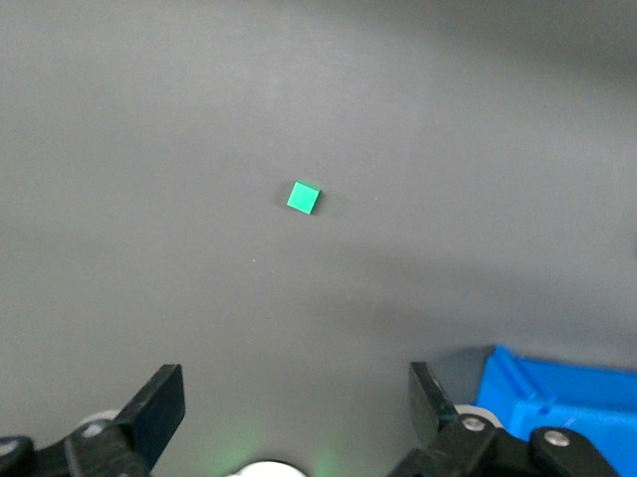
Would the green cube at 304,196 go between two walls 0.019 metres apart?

No.

